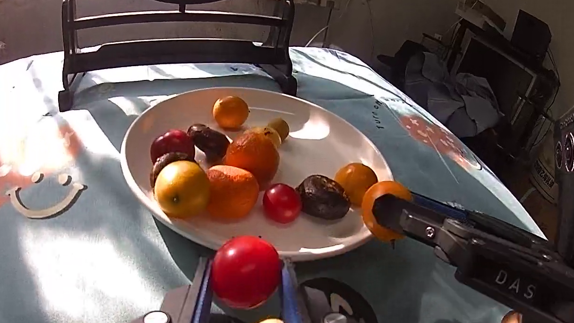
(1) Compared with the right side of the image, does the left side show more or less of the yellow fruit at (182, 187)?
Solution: more
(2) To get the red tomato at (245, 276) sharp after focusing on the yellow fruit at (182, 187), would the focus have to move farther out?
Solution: no
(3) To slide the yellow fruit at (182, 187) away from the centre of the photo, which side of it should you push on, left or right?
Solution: right
